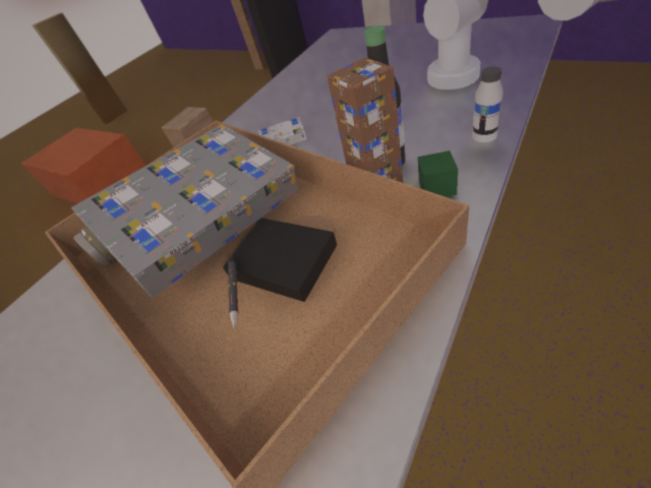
Prompt: Let me know the depth of the box @ 286,132. Report lengths in cm. Just the number.
Response: 80.5

Prompt: Compute the depth of the block @ 438,173 in camera coordinates. Report lengths in cm. Just the number.
Response: 55.2

Prompt: How far away from the viewer does the marker @ 232,290 sit, in cm? Just the number.
Response: 46.8

